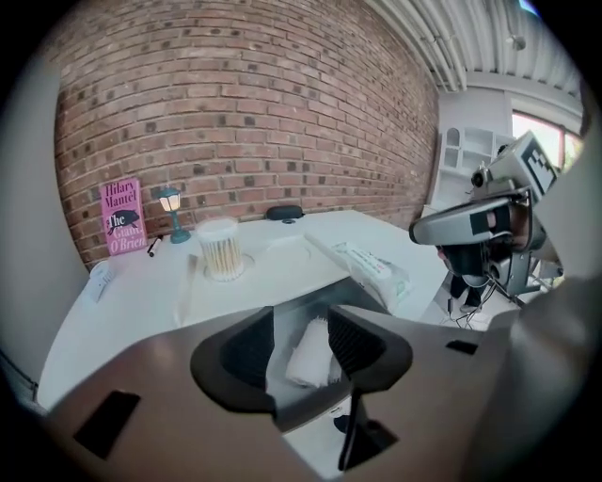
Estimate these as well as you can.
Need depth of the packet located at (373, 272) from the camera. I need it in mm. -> about 249 millimetres
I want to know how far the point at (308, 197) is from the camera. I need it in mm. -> about 705 millimetres
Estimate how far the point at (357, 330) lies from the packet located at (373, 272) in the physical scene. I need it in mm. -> about 210 millimetres
